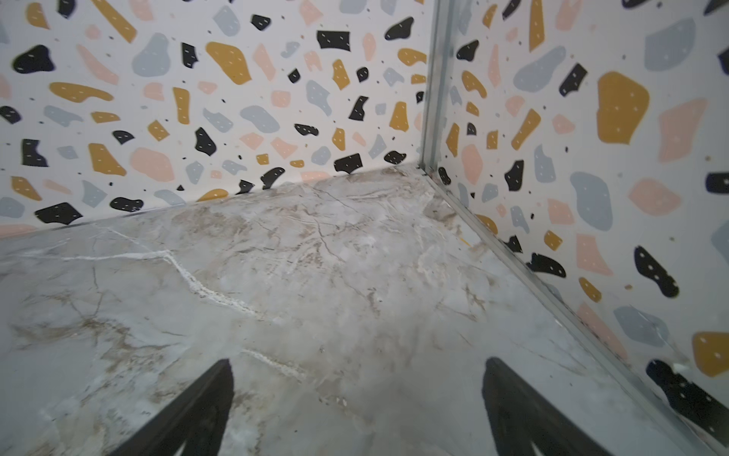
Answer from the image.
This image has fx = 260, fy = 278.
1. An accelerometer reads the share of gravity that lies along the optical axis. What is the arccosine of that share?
roughly 51 degrees
